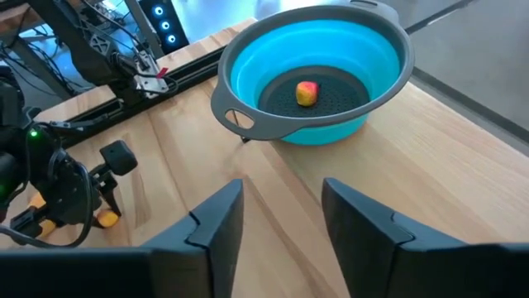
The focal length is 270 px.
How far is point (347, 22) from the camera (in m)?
0.333
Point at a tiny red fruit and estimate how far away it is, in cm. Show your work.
Location: (306, 92)
Opposite edges: (306, 81), (306, 106)
Apparent span = 106 - 81 = 25 px
True span: about 3.0 cm
Distance from the camera = focal length * true span / apparent span = 270 * 3.0 / 25 = 32.4 cm
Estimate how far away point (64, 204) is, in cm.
36.0
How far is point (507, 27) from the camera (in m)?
1.886
